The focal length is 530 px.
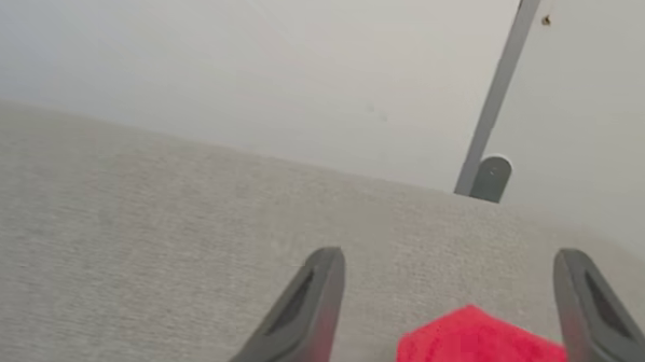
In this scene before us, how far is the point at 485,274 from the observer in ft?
1.150

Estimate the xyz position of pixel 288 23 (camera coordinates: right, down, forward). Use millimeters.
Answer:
(-31, -153, 530)

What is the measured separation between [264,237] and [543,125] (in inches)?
17.53

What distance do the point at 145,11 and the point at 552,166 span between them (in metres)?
0.513

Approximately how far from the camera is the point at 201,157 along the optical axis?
0.407 metres

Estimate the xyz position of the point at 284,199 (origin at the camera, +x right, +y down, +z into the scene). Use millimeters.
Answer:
(-25, 13, 382)

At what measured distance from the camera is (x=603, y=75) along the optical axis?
590mm

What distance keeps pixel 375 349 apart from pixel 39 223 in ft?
0.657

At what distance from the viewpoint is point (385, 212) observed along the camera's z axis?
1.276 ft

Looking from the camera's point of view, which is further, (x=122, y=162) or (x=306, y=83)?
(x=306, y=83)

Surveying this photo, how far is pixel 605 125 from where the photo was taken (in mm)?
628

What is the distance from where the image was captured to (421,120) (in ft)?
1.891

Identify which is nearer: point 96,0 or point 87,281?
point 87,281

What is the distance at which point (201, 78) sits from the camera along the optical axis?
0.581 meters

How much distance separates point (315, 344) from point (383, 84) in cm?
49.0

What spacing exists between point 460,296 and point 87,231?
0.725 ft

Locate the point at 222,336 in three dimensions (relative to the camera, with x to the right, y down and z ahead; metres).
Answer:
(-0.049, 0.079, 0.289)

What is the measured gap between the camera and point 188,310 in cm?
30.0

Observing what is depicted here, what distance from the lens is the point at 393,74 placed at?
54.8 centimetres

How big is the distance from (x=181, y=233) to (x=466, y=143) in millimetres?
351
